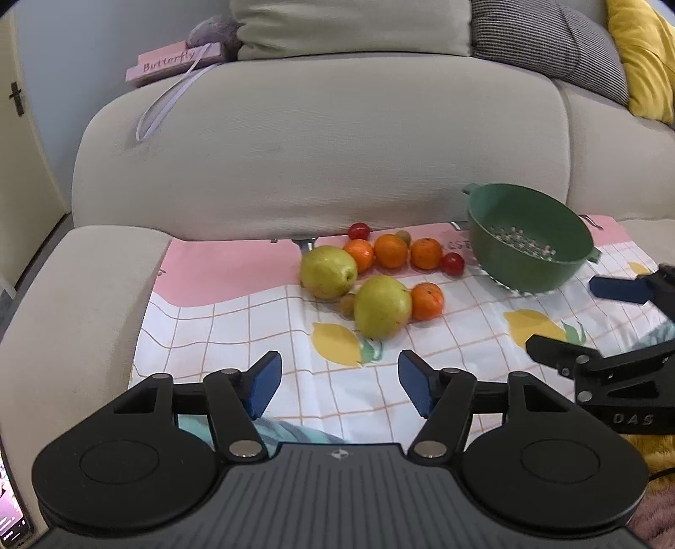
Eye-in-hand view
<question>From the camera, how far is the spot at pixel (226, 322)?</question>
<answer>35.1 centimeters</answer>
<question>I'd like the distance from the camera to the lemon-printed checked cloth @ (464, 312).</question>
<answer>35.8 centimeters</answer>
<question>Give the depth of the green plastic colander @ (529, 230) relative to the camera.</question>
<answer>44.3 centimeters</answer>
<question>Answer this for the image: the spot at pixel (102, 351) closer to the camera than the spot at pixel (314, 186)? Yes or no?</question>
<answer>yes</answer>
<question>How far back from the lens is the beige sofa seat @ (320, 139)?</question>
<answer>43.1 centimeters</answer>
